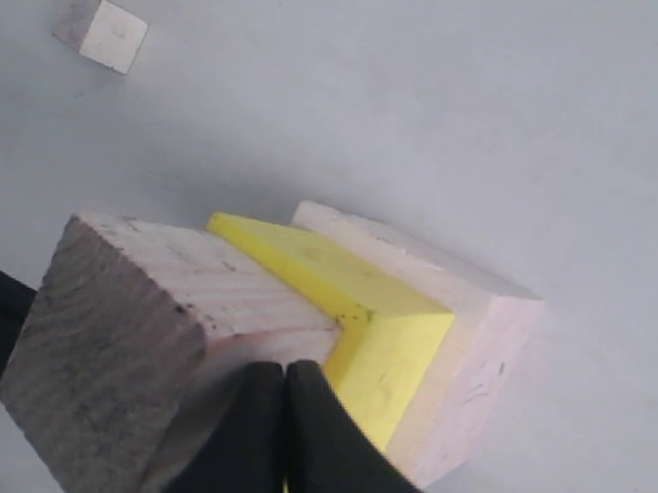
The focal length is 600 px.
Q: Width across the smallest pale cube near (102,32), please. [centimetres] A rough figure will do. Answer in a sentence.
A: In reality, the smallest pale cube near (102,32) is 4 centimetres wide.
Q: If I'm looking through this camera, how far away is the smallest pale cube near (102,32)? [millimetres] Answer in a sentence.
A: The smallest pale cube near (102,32) lies at roughly 402 millimetres from the camera.
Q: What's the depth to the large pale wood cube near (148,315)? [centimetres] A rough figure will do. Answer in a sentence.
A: The camera sees the large pale wood cube near (148,315) at a depth of 12 centimetres.
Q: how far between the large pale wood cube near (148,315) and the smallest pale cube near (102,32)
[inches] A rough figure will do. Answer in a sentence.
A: The distance separating the large pale wood cube near (148,315) and the smallest pale cube near (102,32) is roughly 13 inches.
